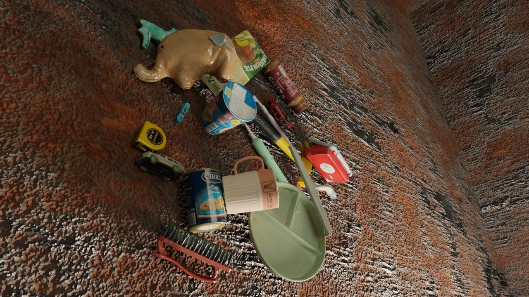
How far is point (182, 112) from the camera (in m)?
0.821
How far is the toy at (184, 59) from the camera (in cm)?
83.6
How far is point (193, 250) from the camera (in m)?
0.654
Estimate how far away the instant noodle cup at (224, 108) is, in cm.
86.6
